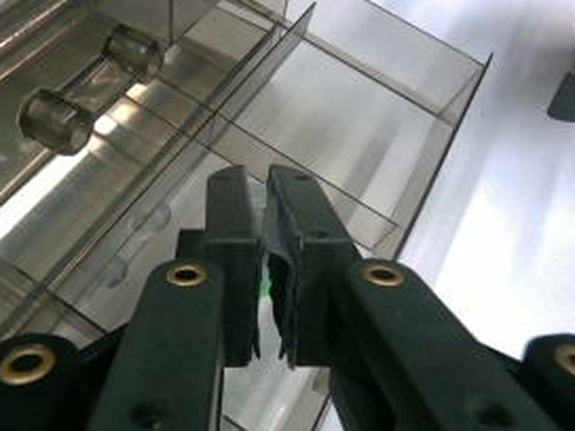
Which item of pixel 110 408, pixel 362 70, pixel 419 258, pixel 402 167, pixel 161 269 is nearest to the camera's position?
pixel 110 408

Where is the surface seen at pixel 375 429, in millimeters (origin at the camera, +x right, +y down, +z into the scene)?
(13, 33, 72)

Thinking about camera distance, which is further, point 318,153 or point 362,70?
point 362,70

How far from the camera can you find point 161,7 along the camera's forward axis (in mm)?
113

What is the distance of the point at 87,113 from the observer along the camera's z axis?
89mm

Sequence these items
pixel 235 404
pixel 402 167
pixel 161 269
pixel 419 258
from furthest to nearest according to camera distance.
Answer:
pixel 402 167 > pixel 419 258 > pixel 235 404 > pixel 161 269

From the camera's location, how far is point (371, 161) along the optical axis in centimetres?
21.4

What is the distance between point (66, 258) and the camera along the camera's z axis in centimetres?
15.9

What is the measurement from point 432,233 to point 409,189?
0.023 metres

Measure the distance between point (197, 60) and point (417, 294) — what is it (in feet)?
0.599

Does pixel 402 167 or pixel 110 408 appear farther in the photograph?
pixel 402 167

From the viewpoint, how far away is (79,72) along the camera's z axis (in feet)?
0.306

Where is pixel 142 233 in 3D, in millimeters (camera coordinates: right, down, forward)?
(-56, 7, 171)

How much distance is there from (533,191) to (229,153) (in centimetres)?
13.9

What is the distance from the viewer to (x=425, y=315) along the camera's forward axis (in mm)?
70

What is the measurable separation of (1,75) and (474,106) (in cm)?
22.6

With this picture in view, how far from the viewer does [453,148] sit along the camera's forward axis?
228 millimetres

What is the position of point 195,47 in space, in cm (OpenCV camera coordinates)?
(-4.6, -8.3, 22.4)

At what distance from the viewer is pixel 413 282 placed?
3.07 inches

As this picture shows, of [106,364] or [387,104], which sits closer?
[106,364]

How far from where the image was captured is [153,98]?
20.4cm

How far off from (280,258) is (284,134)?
129 millimetres

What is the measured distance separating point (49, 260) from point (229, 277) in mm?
106
